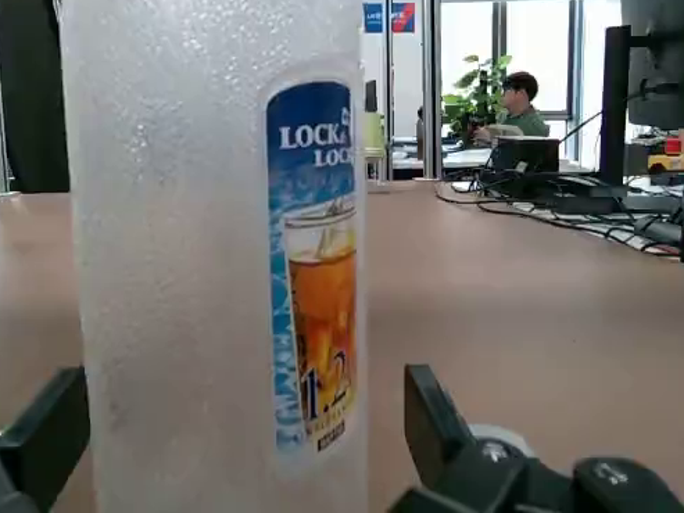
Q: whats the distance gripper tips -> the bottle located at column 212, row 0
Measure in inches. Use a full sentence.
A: The gap from the gripper tips to the bottle located at column 212, row 0 is around 4.0 inches.
